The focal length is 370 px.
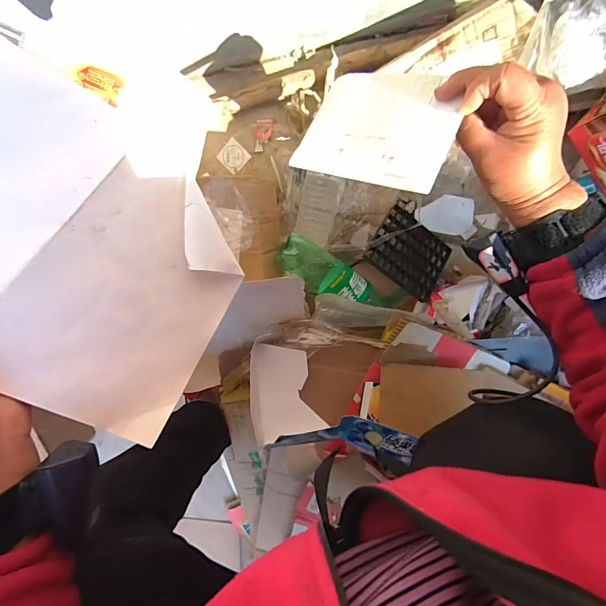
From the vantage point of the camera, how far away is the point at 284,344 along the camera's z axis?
0.587m

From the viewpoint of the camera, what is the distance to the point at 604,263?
282 millimetres

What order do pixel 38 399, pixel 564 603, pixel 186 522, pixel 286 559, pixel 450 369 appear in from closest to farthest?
1. pixel 564 603
2. pixel 286 559
3. pixel 38 399
4. pixel 450 369
5. pixel 186 522

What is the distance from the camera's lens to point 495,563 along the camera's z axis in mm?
149

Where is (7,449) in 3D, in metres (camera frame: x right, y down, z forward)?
(-0.204, 0.101, 0.257)

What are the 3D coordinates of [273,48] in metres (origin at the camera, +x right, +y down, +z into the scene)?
(-0.049, -0.419, 0.612)

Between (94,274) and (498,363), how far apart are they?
1.838 feet

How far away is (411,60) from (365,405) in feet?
1.672

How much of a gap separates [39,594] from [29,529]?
0.134ft

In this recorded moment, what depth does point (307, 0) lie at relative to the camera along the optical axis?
0.565m

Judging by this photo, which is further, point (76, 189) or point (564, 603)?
point (76, 189)

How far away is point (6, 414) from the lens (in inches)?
10.36

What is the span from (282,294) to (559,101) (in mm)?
402

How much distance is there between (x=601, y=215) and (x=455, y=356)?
1.050ft

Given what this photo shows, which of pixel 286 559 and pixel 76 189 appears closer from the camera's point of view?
pixel 286 559

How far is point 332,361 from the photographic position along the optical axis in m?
0.603

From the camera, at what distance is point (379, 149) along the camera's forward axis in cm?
32.6

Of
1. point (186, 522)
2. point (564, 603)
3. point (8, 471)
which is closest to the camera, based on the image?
point (564, 603)

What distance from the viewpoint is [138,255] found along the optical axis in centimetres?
30.8

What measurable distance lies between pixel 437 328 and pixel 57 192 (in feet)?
1.734

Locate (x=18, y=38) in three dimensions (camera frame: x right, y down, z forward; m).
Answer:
(-0.212, -0.198, 0.278)

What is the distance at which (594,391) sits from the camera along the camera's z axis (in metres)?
0.308

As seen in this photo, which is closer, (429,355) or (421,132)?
(421,132)
